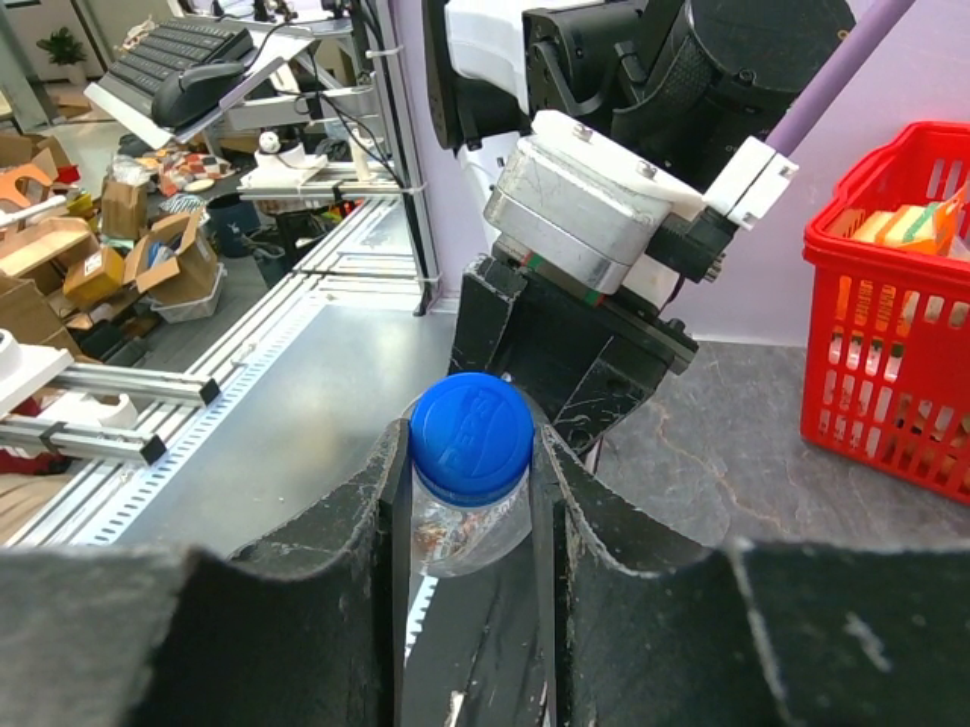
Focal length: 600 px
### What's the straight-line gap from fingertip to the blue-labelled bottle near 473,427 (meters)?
0.015 m, roughly.

